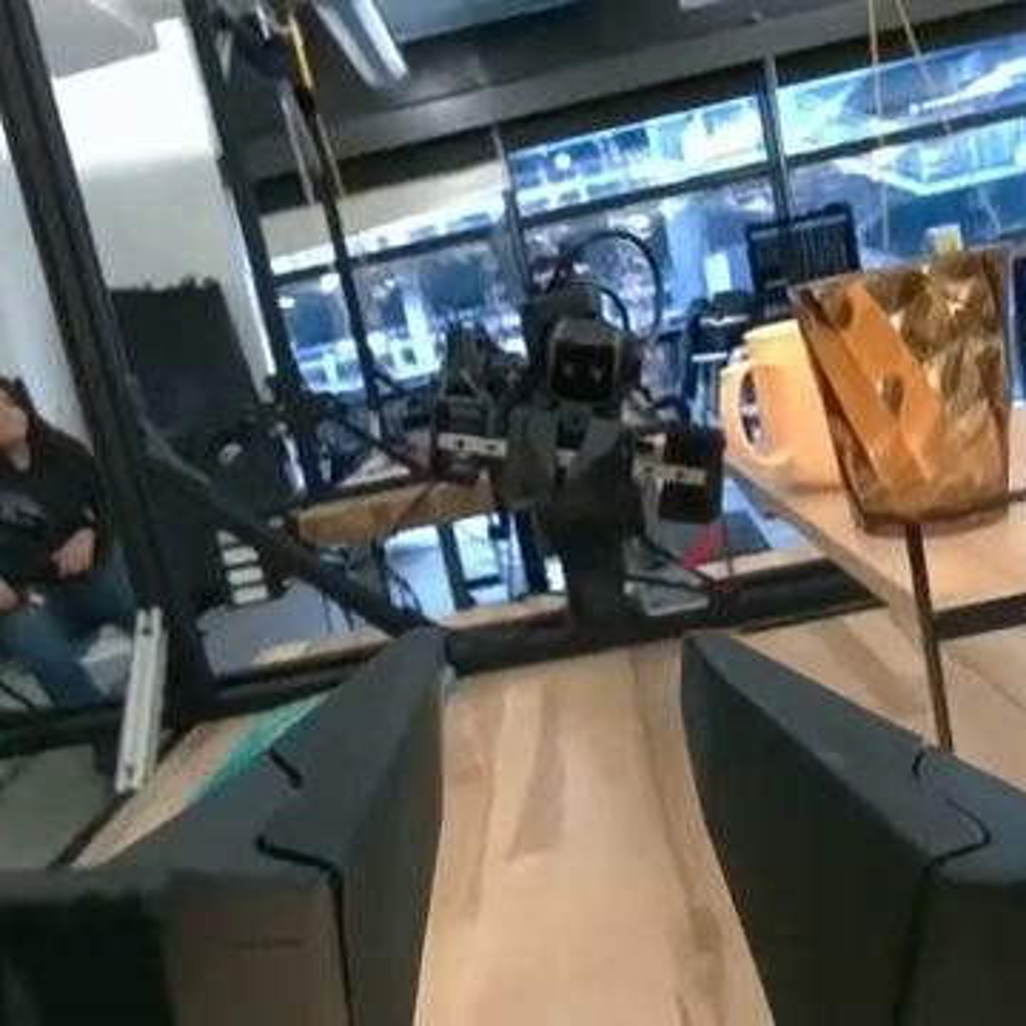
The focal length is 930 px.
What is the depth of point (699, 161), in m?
4.245
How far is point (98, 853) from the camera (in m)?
0.594
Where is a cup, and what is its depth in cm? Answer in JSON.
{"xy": [904, 326], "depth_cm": 37.9}
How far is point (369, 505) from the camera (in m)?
1.787
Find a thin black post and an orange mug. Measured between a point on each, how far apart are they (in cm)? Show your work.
Thin black post: at (92, 343), depth ≈ 74.1 cm
Orange mug: at (796, 454), depth ≈ 50.6 cm
Difference across the image ≈ 49.7 cm
Depth difference = 74.1 − 50.6 = 23.5 cm
Straight-line distance = √(difference across the image² + depth difference²) = √(49.7² + 23.5²) = 55.0 cm
